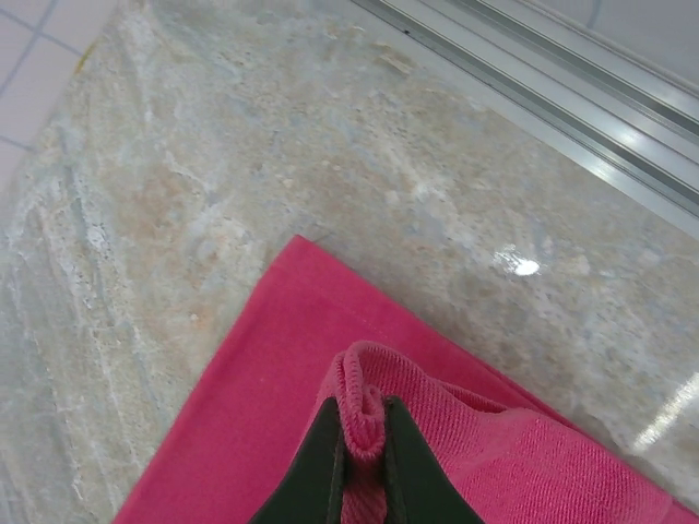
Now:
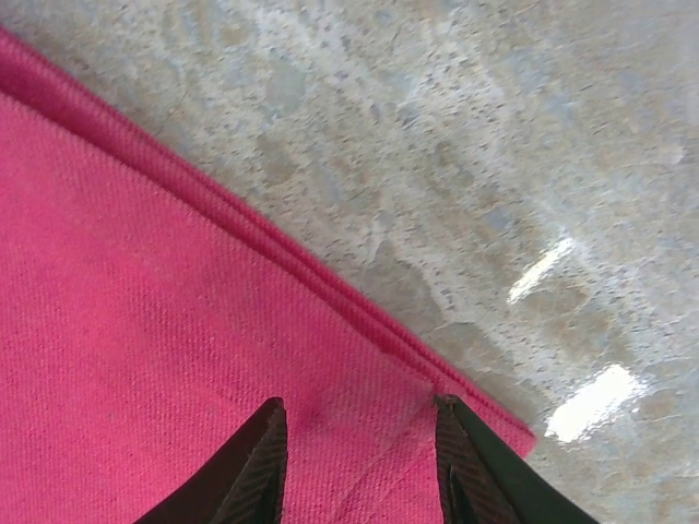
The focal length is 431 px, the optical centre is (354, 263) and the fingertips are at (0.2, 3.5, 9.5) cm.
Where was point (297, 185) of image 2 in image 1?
[523, 369]
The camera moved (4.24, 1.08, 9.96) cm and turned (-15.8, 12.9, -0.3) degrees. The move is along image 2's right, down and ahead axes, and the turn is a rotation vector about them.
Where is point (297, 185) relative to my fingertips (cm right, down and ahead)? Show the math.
Same point in image 1: (523, 369)
Lens distortion: small
With the camera's turn undone = (523, 369) rotated by (15.8, -12.9, 0.3) degrees = (415, 246)
Shift in x = 415 - 297 = 118 px
Pixels from centre = 415 - 354 = 61 px
Depth = (focal length * move right - pixels from centre * move ahead) / shift = (431 * 4.24 - 61 * 9.96) / 118 = (1827.44 - 607.56) / 118 = 1219.88 / 118 = 10.3 cm
Right of the camera = (x - centre x) * depth / focal length = (297 - 354) * 10.3 / 431 = -1.4 cm
Down from the camera = (y - centre y) * depth / focal length = (185 - 263) * 10.3 / 431 = -1.9 cm
From the fingertips = (right, down, depth) - fingertips = (-1.4, -1.9, 10.3) - (0.2, 3.5, 9.5) = (-1.6, -5.4, 0.8) cm
Would the fingertips close on that exact spot? no
